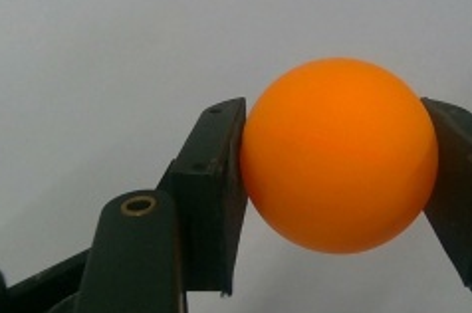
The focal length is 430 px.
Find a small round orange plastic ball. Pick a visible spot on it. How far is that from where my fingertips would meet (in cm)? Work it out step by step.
Where the fingertips would meet: at (325, 136), depth ≈ 11.2 cm
Small round orange plastic ball: at (338, 143), depth ≈ 8.3 cm
Forward = object depth − fingertip depth = 8.3 − 11.2 = -2.9 cm
Right of the fingertips ≈ 0.0 cm
Down from the fingertips ≈ 0.1 cm
Total distance = √(forward² + right² + down²) = √((-2.9)² + 0.0² + 0.1²) = 2.9 cm
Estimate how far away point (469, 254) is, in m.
0.080
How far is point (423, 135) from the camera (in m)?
0.089
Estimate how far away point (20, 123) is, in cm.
17.3
